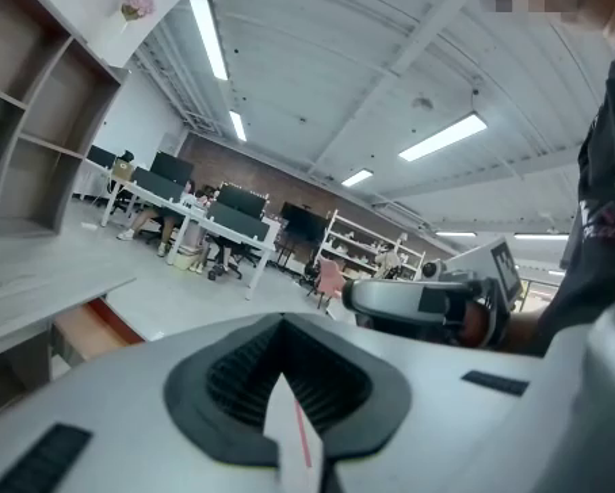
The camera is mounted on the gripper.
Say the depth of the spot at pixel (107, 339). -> Around 37.2 cm
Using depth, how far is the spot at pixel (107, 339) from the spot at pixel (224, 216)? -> Around 204.6 cm
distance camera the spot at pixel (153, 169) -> Around 207.8 cm
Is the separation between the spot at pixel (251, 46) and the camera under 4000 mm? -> Yes
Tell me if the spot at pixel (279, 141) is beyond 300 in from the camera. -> No
